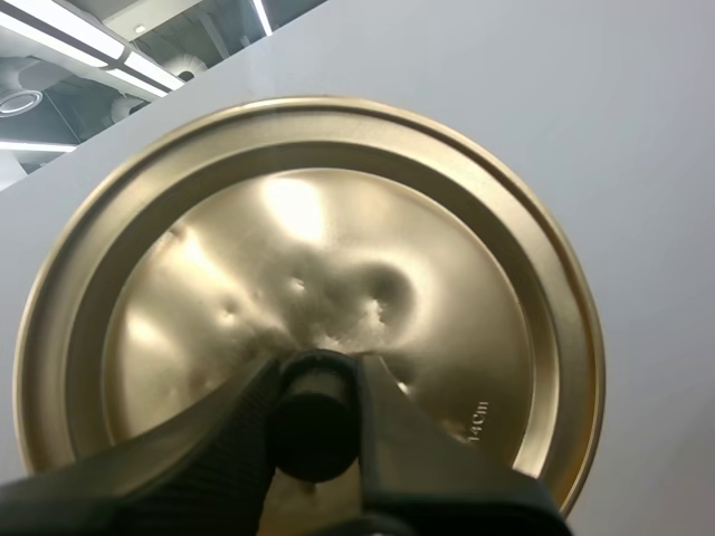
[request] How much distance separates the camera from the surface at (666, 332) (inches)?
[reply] Looks like 16.1 inches.
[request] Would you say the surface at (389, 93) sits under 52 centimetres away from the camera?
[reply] yep
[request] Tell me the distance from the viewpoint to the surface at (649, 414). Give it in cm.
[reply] Estimated at 42.4 centimetres.
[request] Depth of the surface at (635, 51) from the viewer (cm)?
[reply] The depth is 39.2 centimetres.
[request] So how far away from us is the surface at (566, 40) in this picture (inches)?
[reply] Somewhere near 15.5 inches.
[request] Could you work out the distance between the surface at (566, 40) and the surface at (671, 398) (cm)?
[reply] About 35.8 centimetres apart.
